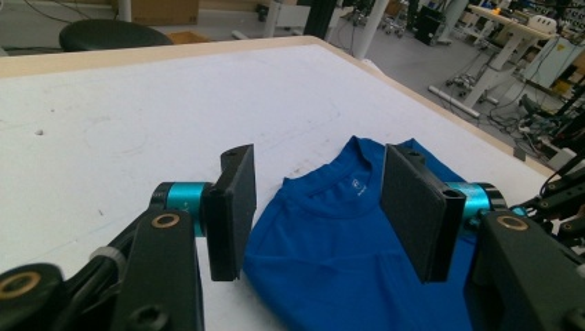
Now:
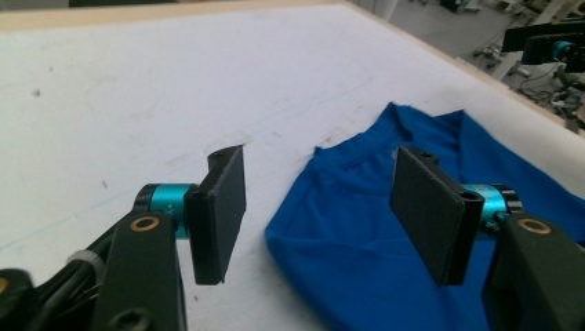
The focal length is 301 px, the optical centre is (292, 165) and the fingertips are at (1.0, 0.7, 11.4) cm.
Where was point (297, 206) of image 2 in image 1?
[267, 229]
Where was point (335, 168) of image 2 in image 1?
[302, 196]
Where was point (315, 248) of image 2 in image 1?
[281, 265]
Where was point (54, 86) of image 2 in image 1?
[55, 126]
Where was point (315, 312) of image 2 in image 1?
[279, 318]
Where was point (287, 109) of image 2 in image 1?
[261, 143]
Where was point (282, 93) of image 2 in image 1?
[257, 128]
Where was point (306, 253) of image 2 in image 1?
[273, 268]
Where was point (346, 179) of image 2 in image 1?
[311, 206]
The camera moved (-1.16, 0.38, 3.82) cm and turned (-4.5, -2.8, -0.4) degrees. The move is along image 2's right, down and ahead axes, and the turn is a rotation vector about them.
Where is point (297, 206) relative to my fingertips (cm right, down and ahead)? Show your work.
In image 1: (267, 229)
Lens distortion: small
Without the rotation = (267, 229) rotated by (4.5, 2.8, 0.4) degrees = (282, 204)
Disparity in x = 282 - 297 = -15 px
Pixels from centre = 282 - 292 = -10 px
Depth = (focal length * move right - pixels from centre * move ahead) / disparity = (301 * (-1.16) - (-10) * 3.82) / (-15) = (-349.16 - (-38.2)) / (-15) = -310.96 / (-15) = 20.7 cm
Right of the camera = (x - centre x) * depth / focal length = (297 - 292) * 20.7 / 301 = 0.3 cm
Down from the camera = (y - centre y) * depth / focal length = (206 - 165) * 20.7 / 301 = 2.8 cm
From the fingertips = (right, down, depth) - fingertips = (0.3, 2.8, 20.7) - (1.0, 0.7, 11.4) = (-0.7, 2.1, 9.3) cm
Between the fingers? no
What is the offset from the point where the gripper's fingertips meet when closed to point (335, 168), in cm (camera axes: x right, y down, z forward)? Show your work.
In image 1: (302, 196)
Lens distortion: small, but there's too little parallax to triangulate reliably
Estimated depth: about 22.7 cm
Right of the camera = (x - centre x) * depth / focal length = (335 - 292) * 22.7 / 301 = 3.2 cm
Down from the camera = (y - centre y) * depth / focal length = (168 - 165) * 22.7 / 301 = 0.2 cm
From the fingertips = (right, down, depth) - fingertips = (3.2, 0.2, 22.7) - (1.0, 0.7, 11.4) = (2.2, -0.5, 11.3) cm
Between the fingers? no
